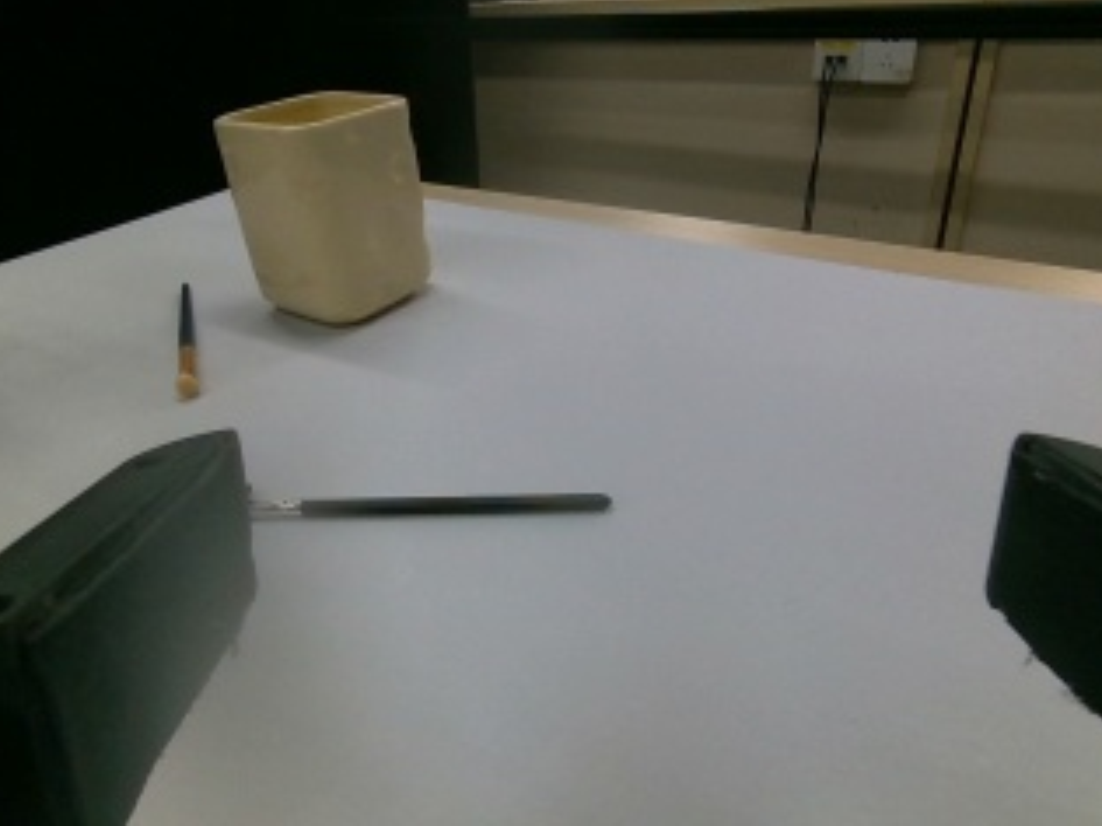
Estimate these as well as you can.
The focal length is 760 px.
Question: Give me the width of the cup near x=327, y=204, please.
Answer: The physical width of the cup near x=327, y=204 comes out to 10.1 centimetres.

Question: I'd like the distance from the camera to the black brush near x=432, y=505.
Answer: From the viewpoint of this photo, the black brush near x=432, y=505 is 28.1 centimetres away.

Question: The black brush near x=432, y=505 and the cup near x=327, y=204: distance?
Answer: The distance of the black brush near x=432, y=505 from the cup near x=327, y=204 is about 18.7 centimetres.

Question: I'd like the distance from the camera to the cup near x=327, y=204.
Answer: In camera coordinates, the cup near x=327, y=204 has a depth of 38.5 centimetres.

